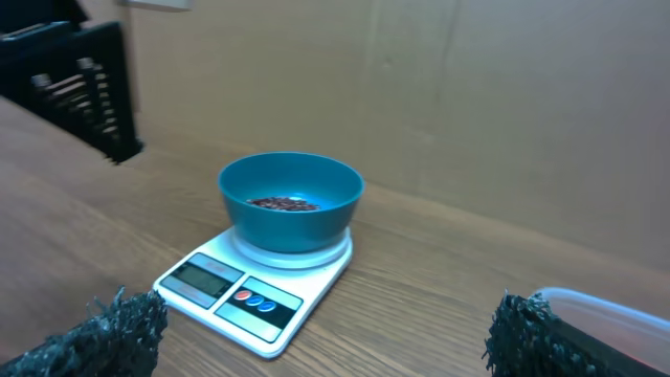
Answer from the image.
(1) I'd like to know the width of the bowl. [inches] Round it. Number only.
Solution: 5
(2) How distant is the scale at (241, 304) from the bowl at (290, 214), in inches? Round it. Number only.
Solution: 4
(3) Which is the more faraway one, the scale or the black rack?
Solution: scale
